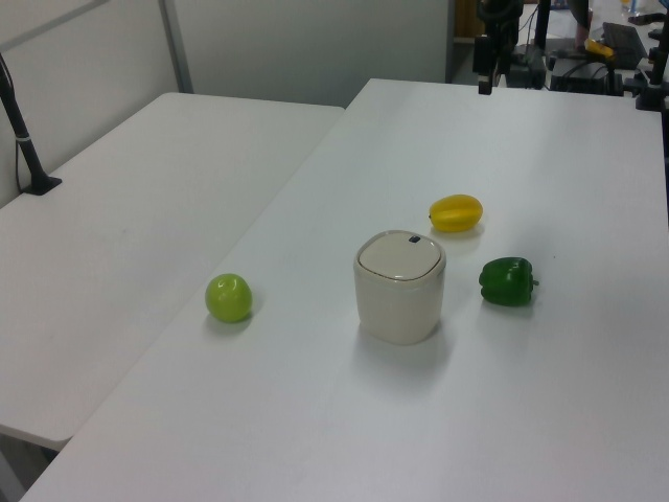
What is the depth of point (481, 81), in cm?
104.9
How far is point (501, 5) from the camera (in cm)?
98.4
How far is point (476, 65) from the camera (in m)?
1.02
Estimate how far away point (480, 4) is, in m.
1.00
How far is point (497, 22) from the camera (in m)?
1.00
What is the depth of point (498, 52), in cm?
102.7
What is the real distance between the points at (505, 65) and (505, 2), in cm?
15.1
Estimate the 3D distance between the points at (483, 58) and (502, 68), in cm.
12.9
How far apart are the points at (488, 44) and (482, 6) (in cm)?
6.2
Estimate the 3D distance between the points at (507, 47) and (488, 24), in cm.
10.6
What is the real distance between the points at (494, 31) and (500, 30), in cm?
1.7
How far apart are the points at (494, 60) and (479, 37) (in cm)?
5.3
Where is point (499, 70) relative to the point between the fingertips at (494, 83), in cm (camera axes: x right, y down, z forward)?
1.4, -3.0, 2.8
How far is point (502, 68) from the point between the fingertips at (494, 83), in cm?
4.3
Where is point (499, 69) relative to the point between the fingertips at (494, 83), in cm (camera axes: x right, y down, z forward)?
1.4, -3.1, 2.7
